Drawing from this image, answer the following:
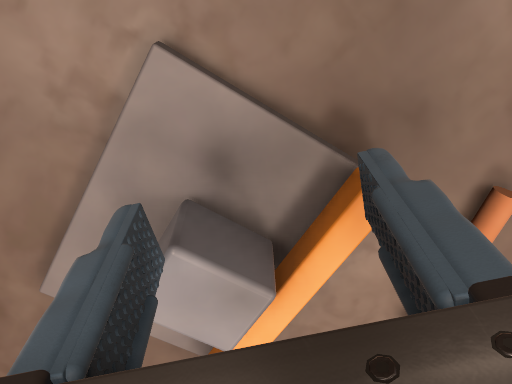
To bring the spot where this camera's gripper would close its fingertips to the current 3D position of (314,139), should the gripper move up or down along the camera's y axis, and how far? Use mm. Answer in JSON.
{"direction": "up", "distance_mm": 34}

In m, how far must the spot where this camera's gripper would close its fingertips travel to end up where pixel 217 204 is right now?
0.080

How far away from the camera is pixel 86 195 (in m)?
0.227

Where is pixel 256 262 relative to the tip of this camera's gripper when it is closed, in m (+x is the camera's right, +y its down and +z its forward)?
(0.001, 0.031, 0.058)

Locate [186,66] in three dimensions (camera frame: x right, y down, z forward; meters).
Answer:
(-0.034, -0.061, 0.194)

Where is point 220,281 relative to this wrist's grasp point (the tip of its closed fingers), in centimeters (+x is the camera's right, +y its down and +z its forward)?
(-1.7, 3.7, 4.0)

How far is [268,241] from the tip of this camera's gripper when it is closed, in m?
0.086

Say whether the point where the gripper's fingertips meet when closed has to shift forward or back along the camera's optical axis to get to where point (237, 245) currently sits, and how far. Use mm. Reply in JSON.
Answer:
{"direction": "forward", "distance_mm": 61}

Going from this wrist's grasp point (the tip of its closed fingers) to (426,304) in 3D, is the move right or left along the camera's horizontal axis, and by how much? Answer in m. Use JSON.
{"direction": "right", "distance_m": 0.042}

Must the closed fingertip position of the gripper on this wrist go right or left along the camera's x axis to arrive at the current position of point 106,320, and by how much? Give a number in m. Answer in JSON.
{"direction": "left", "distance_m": 0.037}

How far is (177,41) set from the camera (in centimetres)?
20.0

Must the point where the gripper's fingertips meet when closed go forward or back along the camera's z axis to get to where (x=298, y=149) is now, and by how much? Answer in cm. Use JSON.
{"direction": "forward", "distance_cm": 6.1}

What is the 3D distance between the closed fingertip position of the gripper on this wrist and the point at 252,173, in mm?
70

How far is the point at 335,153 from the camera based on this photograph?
0.216m

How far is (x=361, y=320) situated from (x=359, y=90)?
16.8cm

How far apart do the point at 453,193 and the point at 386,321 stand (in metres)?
0.204

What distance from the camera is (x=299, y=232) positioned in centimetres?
24.0

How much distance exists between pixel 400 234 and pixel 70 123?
0.189 metres

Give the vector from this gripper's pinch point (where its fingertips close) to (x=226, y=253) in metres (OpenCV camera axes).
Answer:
(-0.015, 0.025, 0.050)

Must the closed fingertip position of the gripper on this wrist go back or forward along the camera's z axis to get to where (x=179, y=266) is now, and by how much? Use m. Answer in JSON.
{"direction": "forward", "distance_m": 0.035}
